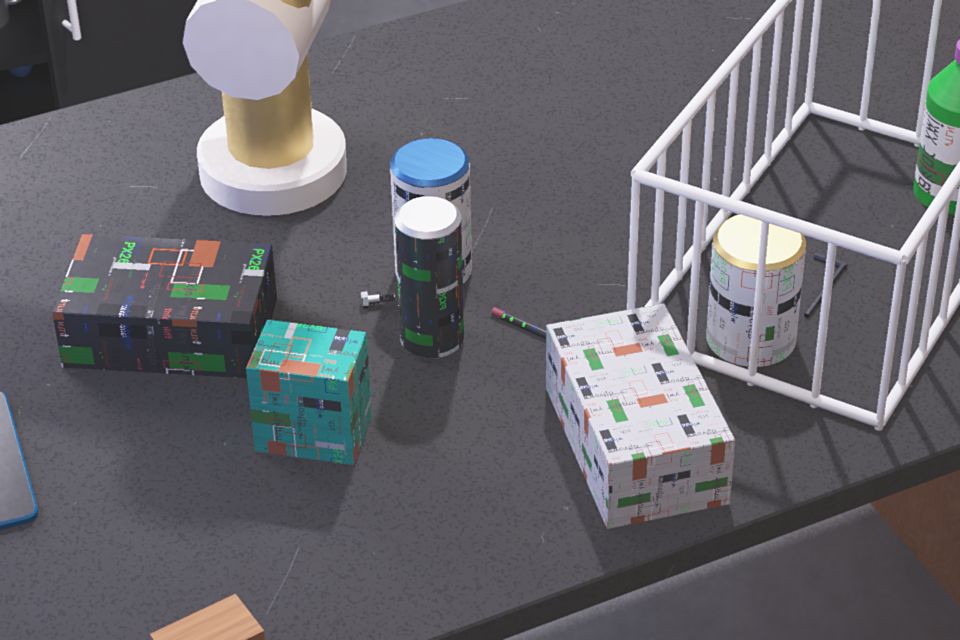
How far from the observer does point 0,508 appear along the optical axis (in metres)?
1.687

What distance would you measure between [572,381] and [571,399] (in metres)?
0.019

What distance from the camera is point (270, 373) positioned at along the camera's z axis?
1684 mm

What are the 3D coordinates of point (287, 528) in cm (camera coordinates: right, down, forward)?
(-14.6, 15.8, 167.8)

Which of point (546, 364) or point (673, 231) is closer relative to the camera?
point (546, 364)

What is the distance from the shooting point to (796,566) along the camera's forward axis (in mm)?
2707

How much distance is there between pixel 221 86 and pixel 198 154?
111 millimetres

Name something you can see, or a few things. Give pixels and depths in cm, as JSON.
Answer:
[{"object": "bolt", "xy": [375, 299], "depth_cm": 187.2}, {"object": "can", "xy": [742, 287], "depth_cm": 175.5}]

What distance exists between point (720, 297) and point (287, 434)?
36.5cm

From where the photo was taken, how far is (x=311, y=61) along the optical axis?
7.103 ft

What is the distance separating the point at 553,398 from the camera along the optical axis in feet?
5.821

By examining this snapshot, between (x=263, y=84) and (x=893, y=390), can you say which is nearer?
(x=893, y=390)

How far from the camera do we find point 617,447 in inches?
64.66

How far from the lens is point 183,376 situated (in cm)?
181.3

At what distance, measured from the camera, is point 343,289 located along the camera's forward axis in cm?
189.6

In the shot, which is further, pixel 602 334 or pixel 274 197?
pixel 274 197

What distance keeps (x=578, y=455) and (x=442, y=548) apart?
0.456 ft

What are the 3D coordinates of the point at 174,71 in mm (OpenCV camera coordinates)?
(-455, -370, 3292)
